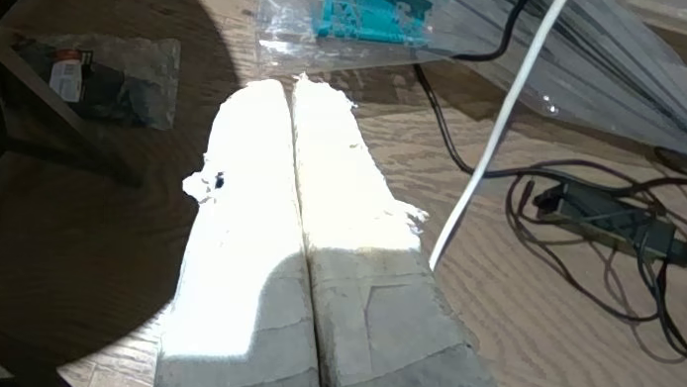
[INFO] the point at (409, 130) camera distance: 69.9 cm
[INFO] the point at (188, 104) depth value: 67.6 cm
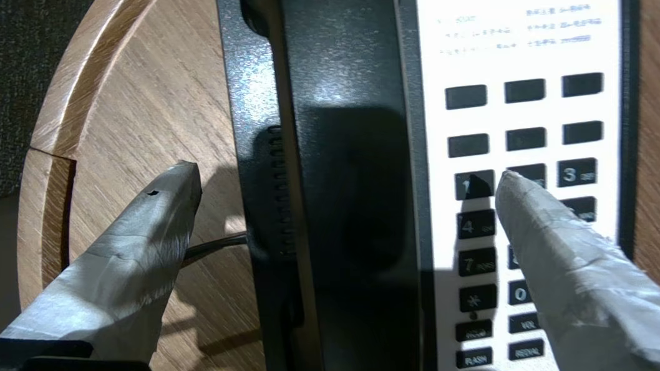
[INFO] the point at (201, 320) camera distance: 19.4 cm
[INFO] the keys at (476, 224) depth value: 15.5 cm
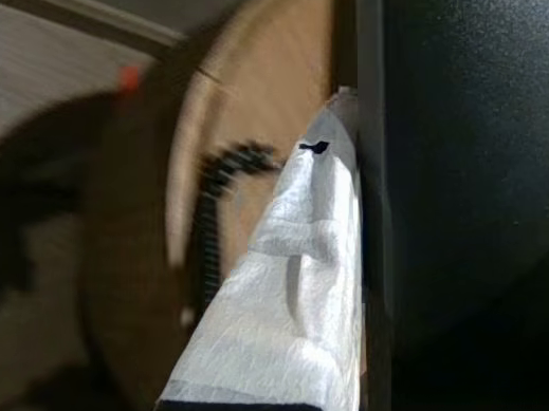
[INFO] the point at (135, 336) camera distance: 42.1 cm
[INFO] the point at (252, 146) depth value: 43.4 cm
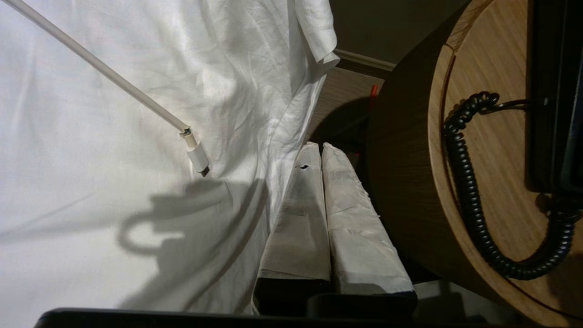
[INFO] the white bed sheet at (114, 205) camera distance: 18.4 cm
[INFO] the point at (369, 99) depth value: 92.2 cm
